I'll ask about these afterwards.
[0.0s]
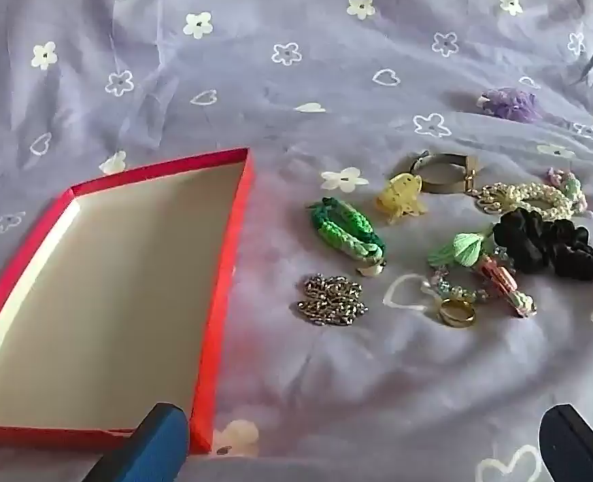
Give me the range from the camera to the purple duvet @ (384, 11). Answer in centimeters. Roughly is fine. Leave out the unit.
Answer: 57
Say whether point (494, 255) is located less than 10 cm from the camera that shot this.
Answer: No.
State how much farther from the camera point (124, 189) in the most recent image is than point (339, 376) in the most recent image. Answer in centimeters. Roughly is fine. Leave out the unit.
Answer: 20
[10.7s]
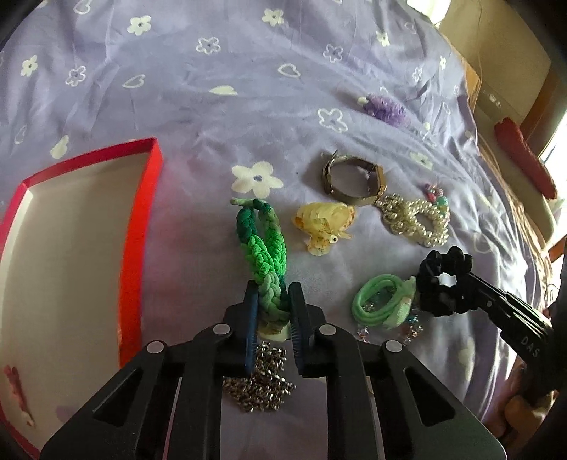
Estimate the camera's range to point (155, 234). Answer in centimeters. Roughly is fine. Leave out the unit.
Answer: 14
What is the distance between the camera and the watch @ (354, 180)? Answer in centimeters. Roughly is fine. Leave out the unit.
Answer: 20
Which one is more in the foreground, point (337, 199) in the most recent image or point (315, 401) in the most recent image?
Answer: point (315, 401) in the most recent image
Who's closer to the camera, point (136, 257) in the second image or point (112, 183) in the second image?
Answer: point (136, 257) in the second image
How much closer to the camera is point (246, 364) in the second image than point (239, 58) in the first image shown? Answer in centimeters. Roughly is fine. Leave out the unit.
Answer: 50
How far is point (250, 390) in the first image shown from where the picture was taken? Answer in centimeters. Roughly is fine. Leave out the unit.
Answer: 21
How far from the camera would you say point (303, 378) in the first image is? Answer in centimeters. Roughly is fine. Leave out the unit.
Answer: 21
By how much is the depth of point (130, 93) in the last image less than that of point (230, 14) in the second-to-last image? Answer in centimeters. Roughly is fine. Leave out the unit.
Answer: 35
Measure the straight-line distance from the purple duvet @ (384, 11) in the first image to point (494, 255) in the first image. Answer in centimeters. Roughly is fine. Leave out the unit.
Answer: 48
